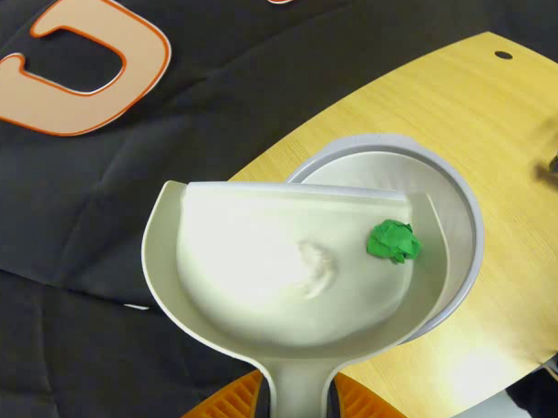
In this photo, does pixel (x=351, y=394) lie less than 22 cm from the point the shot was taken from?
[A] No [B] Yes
[B] Yes
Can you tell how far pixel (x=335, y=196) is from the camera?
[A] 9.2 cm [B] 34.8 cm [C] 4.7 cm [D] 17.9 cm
[D] 17.9 cm
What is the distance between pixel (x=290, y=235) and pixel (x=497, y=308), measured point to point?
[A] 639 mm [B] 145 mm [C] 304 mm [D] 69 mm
[C] 304 mm
